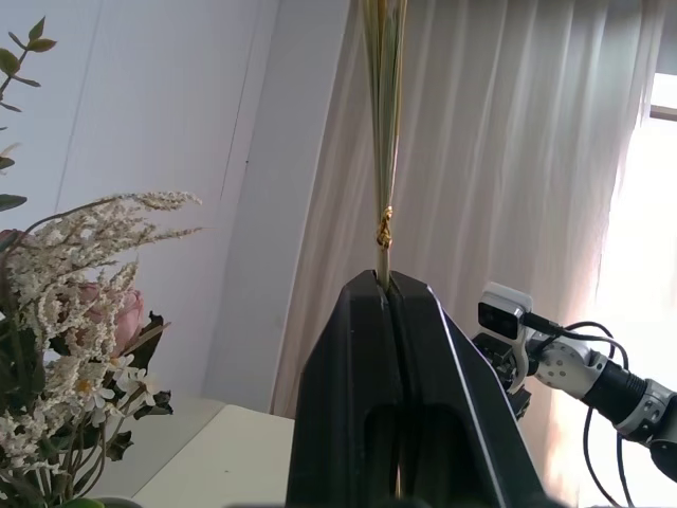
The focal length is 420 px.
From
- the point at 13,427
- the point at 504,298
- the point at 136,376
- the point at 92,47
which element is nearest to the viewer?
the point at 13,427

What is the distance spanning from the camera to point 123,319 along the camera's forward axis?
191mm

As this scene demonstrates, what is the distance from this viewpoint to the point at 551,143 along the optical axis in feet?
4.462

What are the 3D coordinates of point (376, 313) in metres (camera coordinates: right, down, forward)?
(0.007, 0.010, 0.074)

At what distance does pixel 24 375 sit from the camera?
158 mm

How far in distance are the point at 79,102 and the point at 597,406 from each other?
2.987 feet

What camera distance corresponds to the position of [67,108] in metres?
0.725

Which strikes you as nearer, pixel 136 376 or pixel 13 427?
pixel 13 427

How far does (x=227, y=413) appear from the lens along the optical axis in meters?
0.732

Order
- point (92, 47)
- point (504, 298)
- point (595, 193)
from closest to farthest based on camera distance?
1. point (504, 298)
2. point (92, 47)
3. point (595, 193)

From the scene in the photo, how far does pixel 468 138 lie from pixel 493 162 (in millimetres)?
117

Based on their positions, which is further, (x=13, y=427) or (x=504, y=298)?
(x=504, y=298)

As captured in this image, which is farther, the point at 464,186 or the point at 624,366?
the point at 464,186

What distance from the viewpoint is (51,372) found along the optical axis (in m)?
0.165

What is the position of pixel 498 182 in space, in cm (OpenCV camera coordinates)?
(52.9, -23.9, 136.1)

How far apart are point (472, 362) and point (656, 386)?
0.457 m

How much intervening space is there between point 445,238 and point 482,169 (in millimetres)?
262

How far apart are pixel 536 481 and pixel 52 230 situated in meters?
0.173

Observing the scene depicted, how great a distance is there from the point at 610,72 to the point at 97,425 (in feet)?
5.590

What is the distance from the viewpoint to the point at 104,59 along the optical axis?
769 mm

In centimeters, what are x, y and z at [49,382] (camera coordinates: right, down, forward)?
(-11.5, 5.1, 16.3)

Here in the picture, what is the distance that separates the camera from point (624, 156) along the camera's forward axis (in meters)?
1.338

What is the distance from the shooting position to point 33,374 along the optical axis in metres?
0.160
